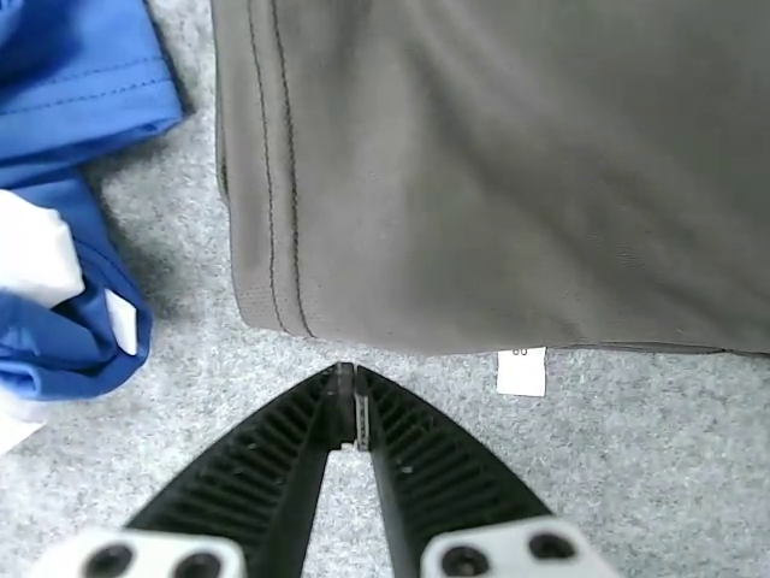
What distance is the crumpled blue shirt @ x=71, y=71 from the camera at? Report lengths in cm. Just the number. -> 14.3
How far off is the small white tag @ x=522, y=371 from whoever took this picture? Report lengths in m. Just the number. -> 0.182
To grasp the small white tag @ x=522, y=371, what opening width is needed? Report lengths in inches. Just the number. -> 0.6
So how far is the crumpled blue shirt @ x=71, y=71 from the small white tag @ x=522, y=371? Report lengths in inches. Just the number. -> 6.2
